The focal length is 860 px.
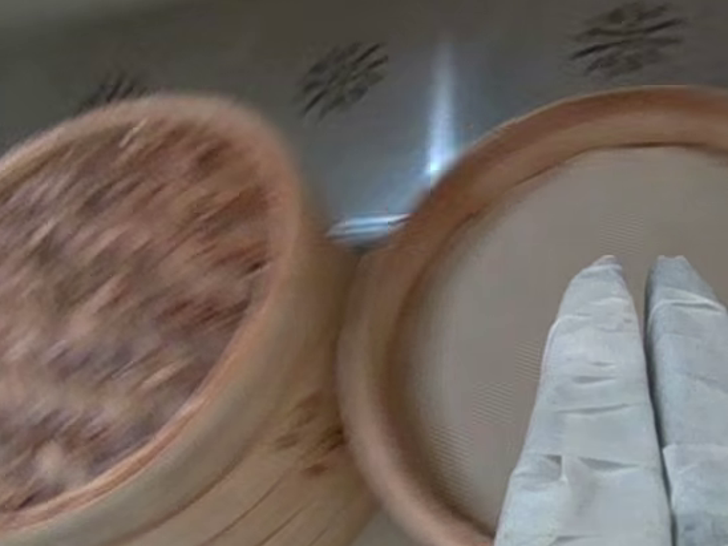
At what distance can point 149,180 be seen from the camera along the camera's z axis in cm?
52.6

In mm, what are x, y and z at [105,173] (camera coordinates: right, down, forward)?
(-144, -57, 545)

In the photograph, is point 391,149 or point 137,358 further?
point 391,149

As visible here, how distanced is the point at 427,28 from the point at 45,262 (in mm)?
399

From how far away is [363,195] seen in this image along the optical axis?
2.299 ft

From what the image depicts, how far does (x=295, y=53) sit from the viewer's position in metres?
0.84

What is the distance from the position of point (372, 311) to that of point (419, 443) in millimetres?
75

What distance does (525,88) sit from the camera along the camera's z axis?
68.3 cm

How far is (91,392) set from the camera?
458 millimetres

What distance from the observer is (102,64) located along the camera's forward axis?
962mm

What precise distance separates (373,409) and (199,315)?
100 mm

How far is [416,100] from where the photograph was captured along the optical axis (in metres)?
0.73

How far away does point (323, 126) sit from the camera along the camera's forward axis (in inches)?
30.15

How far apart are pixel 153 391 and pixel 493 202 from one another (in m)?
0.21

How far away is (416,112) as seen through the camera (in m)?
0.72

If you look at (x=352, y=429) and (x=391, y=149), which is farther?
(x=391, y=149)

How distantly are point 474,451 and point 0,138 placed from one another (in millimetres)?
718

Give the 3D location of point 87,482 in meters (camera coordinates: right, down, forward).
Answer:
(-0.123, 0.097, 0.427)

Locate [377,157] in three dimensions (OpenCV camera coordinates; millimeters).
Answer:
(14, -93, 715)

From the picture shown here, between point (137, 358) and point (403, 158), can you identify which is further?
point (403, 158)

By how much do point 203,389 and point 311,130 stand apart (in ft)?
1.29
